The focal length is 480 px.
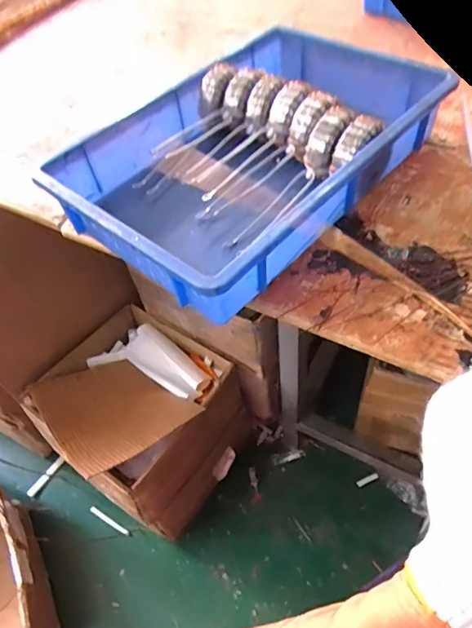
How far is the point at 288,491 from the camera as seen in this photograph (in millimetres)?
1113

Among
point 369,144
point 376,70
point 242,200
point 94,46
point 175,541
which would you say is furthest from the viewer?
point 175,541

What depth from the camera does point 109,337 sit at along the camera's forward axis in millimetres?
1044

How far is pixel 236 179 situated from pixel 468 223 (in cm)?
26.1

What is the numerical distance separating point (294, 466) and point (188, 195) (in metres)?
0.795

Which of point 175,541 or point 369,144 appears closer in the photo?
point 369,144

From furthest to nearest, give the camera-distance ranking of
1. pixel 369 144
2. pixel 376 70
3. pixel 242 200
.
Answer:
pixel 376 70 → pixel 242 200 → pixel 369 144

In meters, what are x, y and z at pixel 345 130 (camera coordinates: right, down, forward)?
(0.117, -0.196, 0.510)

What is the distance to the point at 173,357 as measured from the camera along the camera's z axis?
3.342 feet

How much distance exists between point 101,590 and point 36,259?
29.32 inches

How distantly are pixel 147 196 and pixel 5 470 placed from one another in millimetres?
1013

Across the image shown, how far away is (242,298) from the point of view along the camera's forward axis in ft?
1.494

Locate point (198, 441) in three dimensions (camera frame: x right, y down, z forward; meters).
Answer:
(-0.072, 0.249, 0.927)

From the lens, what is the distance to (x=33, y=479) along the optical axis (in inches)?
50.23

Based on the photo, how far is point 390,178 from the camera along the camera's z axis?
56.7cm

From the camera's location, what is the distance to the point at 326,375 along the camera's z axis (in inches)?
42.76

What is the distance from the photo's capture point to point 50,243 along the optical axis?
0.829 metres

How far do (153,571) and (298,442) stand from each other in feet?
1.435

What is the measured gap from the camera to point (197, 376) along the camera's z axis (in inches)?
39.59

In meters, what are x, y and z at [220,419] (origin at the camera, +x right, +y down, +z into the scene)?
(-0.031, 0.215, 0.969)

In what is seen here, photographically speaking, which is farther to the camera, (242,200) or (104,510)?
(104,510)

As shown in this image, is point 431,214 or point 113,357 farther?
point 113,357

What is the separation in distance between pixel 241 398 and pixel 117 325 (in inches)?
12.37
